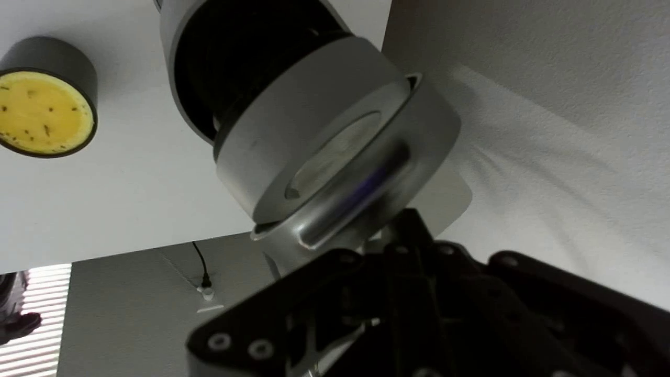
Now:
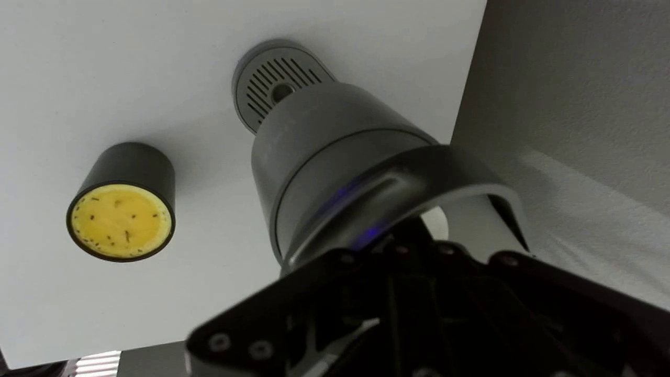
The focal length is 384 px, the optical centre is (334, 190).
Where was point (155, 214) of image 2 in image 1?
[74, 108]
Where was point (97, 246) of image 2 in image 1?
[15, 140]
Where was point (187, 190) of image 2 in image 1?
[112, 93]
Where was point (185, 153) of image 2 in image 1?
[105, 52]
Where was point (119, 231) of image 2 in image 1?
[36, 125]
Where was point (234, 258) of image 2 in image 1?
[170, 168]
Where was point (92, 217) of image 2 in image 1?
[4, 108]
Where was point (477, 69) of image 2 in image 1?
out of view
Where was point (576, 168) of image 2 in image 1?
[497, 80]
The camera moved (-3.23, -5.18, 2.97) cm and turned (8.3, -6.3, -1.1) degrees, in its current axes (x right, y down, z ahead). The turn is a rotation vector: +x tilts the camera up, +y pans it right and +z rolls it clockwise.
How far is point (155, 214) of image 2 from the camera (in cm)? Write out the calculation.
Match in image 1: (74, 108)
Lens distortion: small
With the camera's turn undone = (74, 108) rotated by (-8.3, 6.3, 1.1) degrees = (137, 164)
Parallax in y = 164 − 214 = -50 px
Pixels from centre = 164 − 190 = -26 px
Depth = (focal length × move down − pixels from centre × move ahead) / parallax = (384 × (-5.18) − (-26) × 2.97) / (-50) = (-1989.12 − (-77.22)) / (-50) = -1911.9 / (-50) = 38.2 cm
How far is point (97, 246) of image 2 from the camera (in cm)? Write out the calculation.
Match in image 1: (15, 140)
Lens distortion: small
With the camera's turn undone = (15, 140) rotated by (-8.3, 6.3, 1.1) degrees = (83, 192)
Parallax in y = 192 − 246 = -54 px
Pixels from centre = 192 − 190 = 2 px
Depth = (focal length × move down − pixels from centre × move ahead) / parallax = (384 × (-5.18) − 2 × 2.97) / (-54) = (-1989.12 − 5.94) / (-54) = -1995.06 / (-54) = 36.9 cm
